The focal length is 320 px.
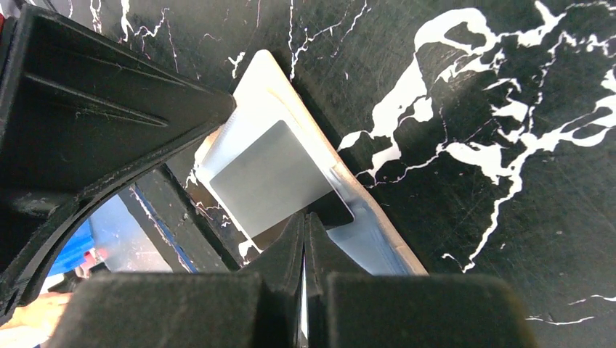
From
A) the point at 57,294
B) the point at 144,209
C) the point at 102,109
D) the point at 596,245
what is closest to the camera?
the point at 596,245

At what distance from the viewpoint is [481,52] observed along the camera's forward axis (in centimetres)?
8.8

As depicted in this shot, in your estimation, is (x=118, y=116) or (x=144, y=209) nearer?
(x=118, y=116)

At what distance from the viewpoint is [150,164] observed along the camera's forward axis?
0.131 meters

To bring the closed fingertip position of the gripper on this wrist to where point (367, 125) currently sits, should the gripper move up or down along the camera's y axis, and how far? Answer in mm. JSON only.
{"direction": "up", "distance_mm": 39}

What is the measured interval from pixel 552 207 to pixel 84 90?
0.165 m

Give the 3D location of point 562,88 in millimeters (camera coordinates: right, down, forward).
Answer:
(65, -23, 80)

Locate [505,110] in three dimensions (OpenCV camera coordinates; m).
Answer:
(0.057, -0.019, 0.090)

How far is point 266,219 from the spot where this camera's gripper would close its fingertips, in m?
0.041

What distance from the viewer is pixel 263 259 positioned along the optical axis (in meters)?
0.087

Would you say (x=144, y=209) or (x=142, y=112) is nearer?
(x=142, y=112)

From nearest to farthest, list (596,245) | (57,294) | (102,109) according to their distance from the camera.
(596,245) → (102,109) → (57,294)

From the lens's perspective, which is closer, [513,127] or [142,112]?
[513,127]

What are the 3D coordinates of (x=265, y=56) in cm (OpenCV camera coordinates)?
(-1.8, -5.2, 13.4)

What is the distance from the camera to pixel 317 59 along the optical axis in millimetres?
122

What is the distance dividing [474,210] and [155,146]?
12.5 cm

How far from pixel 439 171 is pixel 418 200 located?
0.049ft

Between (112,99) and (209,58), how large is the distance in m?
0.057

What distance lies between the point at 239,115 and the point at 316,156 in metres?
0.049

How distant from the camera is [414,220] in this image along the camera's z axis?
125 millimetres

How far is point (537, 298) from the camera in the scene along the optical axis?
0.350ft

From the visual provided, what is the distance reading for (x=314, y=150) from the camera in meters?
0.137

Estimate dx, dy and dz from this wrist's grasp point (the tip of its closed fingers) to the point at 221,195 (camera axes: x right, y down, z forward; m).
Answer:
(-0.054, -0.007, 0.053)

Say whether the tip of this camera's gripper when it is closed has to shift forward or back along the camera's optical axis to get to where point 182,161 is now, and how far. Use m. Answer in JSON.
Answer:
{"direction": "forward", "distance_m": 0.081}

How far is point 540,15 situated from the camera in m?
0.077

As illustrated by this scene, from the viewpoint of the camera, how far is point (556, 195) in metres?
0.090

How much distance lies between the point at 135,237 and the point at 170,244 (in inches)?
4.45
